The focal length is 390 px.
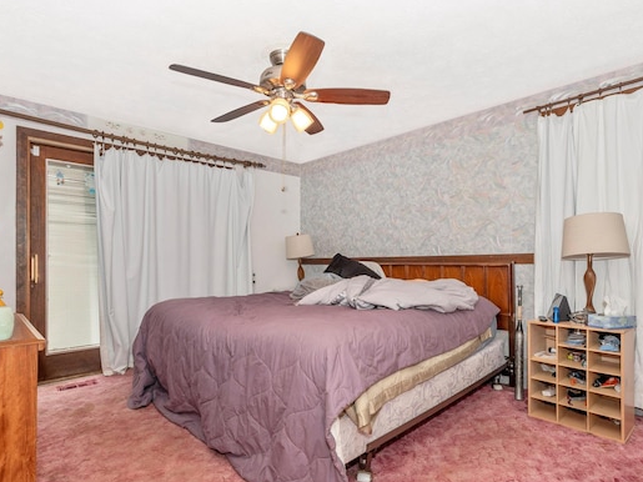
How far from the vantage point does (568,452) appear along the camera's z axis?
216 centimetres

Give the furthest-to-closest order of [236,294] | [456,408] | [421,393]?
1. [236,294]
2. [456,408]
3. [421,393]

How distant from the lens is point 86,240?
3.85 meters

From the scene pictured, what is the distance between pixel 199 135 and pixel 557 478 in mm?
4304

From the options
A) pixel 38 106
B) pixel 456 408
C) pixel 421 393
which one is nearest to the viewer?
pixel 421 393

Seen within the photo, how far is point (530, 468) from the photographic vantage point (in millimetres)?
1992

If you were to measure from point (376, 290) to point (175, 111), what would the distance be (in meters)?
2.54

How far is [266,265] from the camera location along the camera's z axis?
16.9 ft

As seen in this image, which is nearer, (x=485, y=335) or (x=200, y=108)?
(x=485, y=335)

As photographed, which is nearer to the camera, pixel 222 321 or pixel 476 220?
pixel 222 321

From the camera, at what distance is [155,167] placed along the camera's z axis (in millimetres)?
4090

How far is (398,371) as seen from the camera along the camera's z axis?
2.05m

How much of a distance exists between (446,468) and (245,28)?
272 centimetres

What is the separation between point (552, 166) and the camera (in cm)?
309

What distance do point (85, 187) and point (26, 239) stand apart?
718 mm

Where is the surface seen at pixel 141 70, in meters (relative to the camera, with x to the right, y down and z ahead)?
(-1.32, -1.24, 2.91)

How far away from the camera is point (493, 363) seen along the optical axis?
303 centimetres

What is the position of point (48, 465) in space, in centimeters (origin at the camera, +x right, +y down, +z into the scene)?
(-148, 122, 207)

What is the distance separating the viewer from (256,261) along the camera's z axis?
505 cm

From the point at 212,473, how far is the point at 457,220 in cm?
295

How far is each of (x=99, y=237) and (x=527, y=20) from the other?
3.81 meters

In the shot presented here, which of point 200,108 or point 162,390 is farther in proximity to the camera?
point 200,108

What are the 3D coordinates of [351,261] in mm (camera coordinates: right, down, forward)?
(312, 221, 4051)
